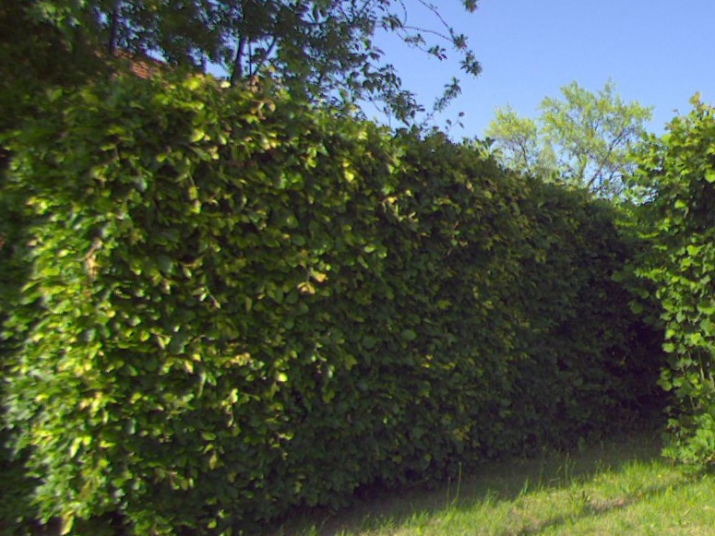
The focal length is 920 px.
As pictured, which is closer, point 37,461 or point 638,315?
point 37,461

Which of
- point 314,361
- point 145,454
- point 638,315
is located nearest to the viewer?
point 145,454

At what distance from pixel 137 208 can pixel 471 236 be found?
229 cm

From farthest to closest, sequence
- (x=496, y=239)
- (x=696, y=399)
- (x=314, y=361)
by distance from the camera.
(x=696, y=399) > (x=496, y=239) > (x=314, y=361)

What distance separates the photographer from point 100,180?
4.56 meters

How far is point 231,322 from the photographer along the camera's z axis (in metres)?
4.97

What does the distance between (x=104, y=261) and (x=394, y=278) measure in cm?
173

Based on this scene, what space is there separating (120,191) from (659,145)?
15.4 ft

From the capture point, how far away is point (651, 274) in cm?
711

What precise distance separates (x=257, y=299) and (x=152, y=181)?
836 mm

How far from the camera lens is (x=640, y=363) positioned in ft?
28.9

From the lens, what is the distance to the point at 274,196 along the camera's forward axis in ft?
16.5

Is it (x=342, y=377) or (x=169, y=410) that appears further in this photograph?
(x=342, y=377)

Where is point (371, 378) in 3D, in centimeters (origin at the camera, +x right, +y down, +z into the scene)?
(10, 64, 559)

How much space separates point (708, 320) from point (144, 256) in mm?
4465

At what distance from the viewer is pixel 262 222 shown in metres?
5.03

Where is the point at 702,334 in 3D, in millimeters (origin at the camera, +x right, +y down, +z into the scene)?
(2778, 513, 7054)

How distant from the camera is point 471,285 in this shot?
6071mm

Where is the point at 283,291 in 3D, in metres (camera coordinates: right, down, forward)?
(-0.38, 0.13, 5.19)

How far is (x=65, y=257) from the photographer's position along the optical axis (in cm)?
461

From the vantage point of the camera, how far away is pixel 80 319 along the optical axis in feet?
15.0

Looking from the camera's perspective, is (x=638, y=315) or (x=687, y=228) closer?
(x=687, y=228)

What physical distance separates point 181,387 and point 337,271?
1079mm
